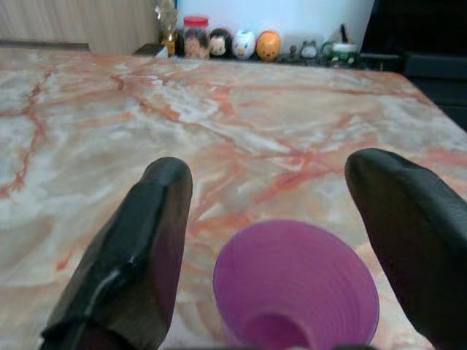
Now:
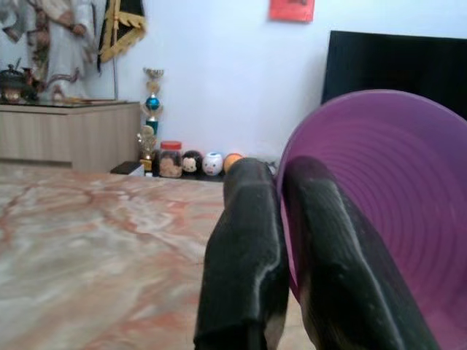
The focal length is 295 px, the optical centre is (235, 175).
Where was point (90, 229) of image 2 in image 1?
[129, 119]
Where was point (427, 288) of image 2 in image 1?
out of view
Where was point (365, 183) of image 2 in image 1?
out of view
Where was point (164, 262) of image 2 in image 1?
[221, 156]
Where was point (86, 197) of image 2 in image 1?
[114, 82]
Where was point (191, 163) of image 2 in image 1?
[219, 44]
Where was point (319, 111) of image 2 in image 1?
moved
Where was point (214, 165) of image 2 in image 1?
[245, 47]
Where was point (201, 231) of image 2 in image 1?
[253, 120]
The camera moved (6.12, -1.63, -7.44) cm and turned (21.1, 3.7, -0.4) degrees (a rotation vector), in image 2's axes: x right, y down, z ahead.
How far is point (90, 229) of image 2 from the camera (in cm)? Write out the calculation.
Same point in image 1: (129, 119)
Lens distortion: small
With the camera's turn undone = (129, 119) rotated by (-21.1, -3.7, 0.4) degrees = (107, 228)
Shift in x = 107 - 90 = 17 px
Pixels from centre = 107 - 235 = -128 px
Depth = (focal length × move right - pixels from centre × move ahead) / shift = (295 × 6.12 - (-128) × (-7.44)) / 17 = (1805.4 - 952.32) / 17 = 853.08 / 17 = 50.2 cm
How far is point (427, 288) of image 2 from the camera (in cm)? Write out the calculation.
Same point in image 1: out of view, so can't triangulate
Estimated depth ≈ 11.1 cm
